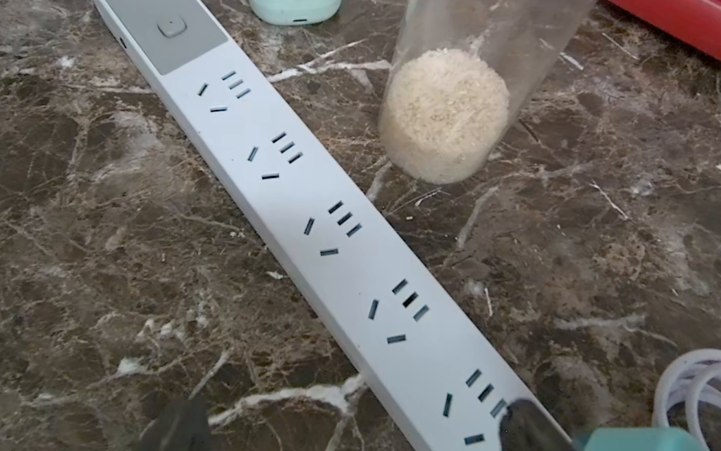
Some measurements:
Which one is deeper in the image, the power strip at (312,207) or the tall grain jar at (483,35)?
The power strip.
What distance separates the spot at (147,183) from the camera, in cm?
22.9 cm.
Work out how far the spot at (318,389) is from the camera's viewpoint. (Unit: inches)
8.2 in.
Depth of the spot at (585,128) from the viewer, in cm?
27.4 cm.
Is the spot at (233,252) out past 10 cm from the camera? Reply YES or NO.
YES.
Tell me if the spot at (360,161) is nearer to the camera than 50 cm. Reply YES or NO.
YES.
